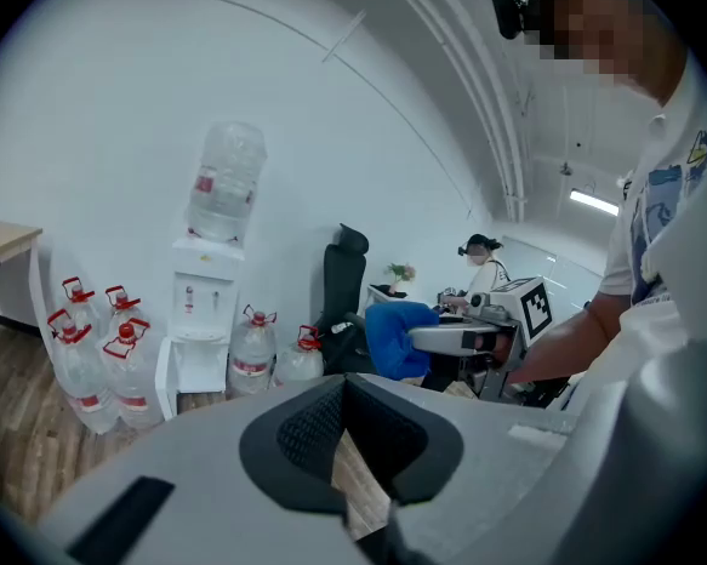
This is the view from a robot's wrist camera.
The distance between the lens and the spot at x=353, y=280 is 129.1 cm.
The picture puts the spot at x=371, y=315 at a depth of 20.2 cm.
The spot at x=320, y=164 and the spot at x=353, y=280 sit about 80.2 cm from each other.
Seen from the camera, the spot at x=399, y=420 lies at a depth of 6.4 cm.
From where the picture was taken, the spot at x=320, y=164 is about 100.0 cm away.
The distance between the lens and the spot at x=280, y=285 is 115.3 cm.
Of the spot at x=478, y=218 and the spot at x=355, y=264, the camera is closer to the spot at x=355, y=264.
